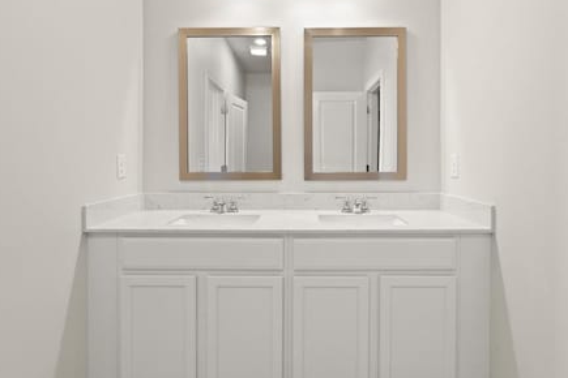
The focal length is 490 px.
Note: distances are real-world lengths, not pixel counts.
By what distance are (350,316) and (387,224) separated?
519 mm

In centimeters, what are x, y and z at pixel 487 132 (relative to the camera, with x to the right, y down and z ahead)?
(86, -24, 202)

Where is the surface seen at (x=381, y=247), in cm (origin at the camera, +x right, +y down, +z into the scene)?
(41, 24, 206)

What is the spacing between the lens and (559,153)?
1461 mm

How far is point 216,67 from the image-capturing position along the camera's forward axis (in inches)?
105

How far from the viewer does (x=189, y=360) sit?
2096mm

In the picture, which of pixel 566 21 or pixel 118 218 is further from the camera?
pixel 118 218

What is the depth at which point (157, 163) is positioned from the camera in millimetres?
2722

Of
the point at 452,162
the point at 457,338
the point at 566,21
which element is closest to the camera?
the point at 566,21

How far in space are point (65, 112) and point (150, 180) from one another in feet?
2.99

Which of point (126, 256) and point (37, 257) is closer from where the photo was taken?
point (37, 257)

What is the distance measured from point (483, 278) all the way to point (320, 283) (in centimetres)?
69

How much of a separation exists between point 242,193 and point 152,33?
102 centimetres

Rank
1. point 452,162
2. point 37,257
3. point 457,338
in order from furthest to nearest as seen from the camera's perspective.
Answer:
point 452,162 > point 457,338 > point 37,257

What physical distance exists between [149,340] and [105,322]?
0.20m

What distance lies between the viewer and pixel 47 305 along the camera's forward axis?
5.80 feet

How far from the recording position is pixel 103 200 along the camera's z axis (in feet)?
7.36

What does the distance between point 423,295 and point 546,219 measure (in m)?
0.66

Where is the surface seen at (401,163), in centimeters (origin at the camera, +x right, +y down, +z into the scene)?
(65, -14, 266)

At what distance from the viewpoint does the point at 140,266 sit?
6.87ft

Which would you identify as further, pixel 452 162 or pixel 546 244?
pixel 452 162

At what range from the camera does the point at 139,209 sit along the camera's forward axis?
8.76 feet

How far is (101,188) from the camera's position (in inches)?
87.4
